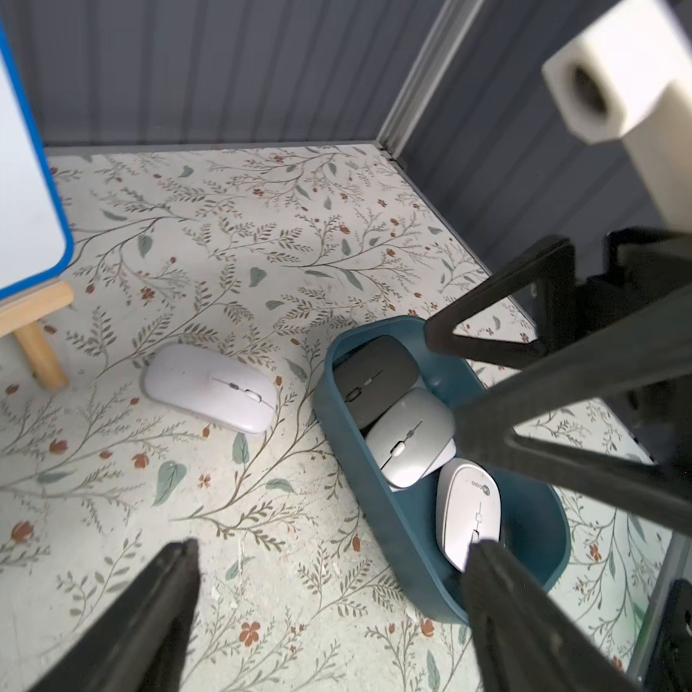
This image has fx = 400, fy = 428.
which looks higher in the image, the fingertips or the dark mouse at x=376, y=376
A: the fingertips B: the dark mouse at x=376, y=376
B: the dark mouse at x=376, y=376
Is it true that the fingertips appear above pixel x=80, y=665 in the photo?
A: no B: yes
B: yes
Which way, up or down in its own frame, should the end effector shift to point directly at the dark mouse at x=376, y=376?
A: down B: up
A: down
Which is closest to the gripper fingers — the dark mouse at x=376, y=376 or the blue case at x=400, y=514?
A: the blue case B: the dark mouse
A: the blue case
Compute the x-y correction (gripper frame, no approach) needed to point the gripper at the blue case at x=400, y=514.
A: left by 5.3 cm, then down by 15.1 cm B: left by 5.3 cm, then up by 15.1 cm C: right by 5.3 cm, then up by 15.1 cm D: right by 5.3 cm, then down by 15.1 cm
D: right by 5.3 cm, then down by 15.1 cm
